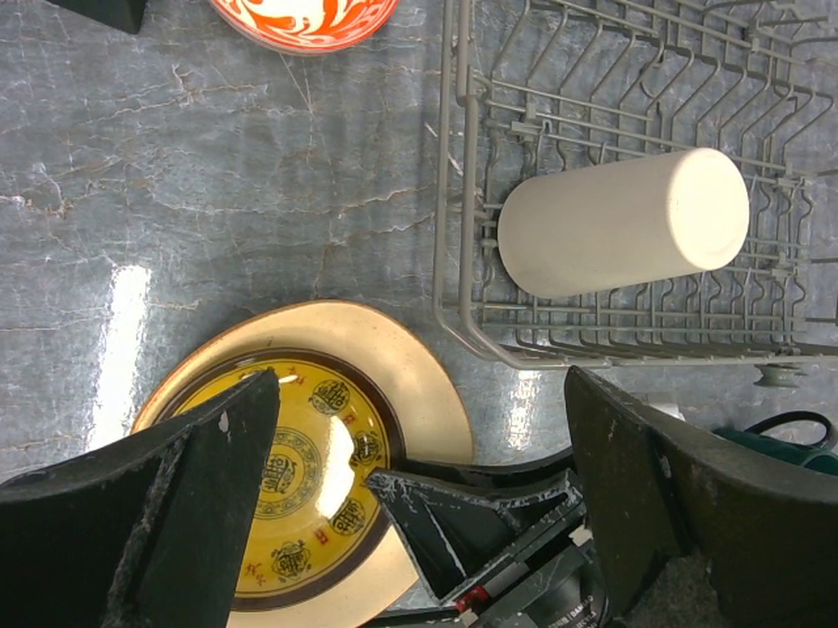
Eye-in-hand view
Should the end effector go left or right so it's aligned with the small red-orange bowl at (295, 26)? That's left.
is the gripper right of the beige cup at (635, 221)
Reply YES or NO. NO.
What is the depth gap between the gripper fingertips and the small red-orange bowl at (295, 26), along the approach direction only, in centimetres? Approx. 23 centimetres.
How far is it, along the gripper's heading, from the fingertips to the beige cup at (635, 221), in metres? 0.12 metres ahead.
